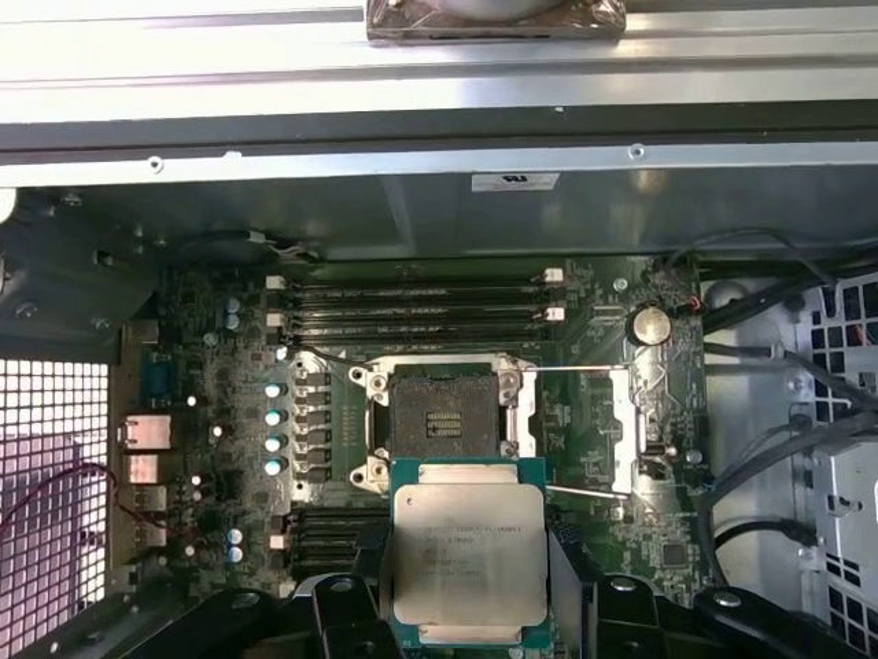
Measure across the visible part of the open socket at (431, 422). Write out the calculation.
Physical size: about 8.8 cm
Endpoints: (364, 425), (528, 420)
Size in the image = sqrt((528 - 364)^2 + (425 - 420)^2) = 164 px
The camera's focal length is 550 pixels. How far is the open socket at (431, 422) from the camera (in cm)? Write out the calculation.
Distance from the camera = focal length * physical size / size in the image = 550 * 8.8 / 164 = 29.5 cm
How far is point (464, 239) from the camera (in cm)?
26.9
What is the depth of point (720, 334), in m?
0.31
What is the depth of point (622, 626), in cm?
9.5
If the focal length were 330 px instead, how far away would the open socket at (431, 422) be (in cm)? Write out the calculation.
Distance from the camera = focal length * physical size / size in the image = 330 * 8.8 / 164 = 17.7 cm
